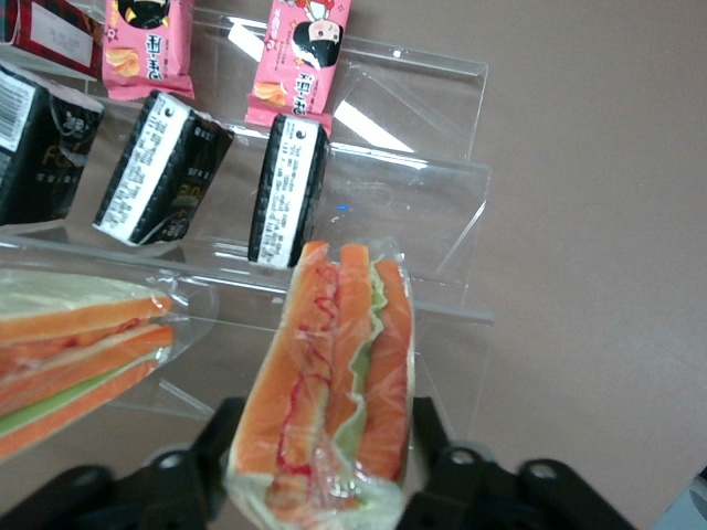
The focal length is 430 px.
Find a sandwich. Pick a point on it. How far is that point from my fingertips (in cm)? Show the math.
Where the fingertips would meet: pixel (331, 411), depth ≈ 15.5 cm
Sandwich: pixel (317, 453), depth ≈ 11.4 cm
Ahead = object depth - fingertip depth = 11.4 - 15.5 = -4.1 cm
Right of the fingertips ≈ -0.1 cm
Down from the fingertips ≈ -0.3 cm
Straight-line distance = √(ahead² + right² + down²) = √((-4.1)² + (-0.1)² + (-0.3)²) = 4.1 cm
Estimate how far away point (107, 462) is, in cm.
37.4
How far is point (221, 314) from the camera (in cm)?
35.7
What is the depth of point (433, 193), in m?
0.349
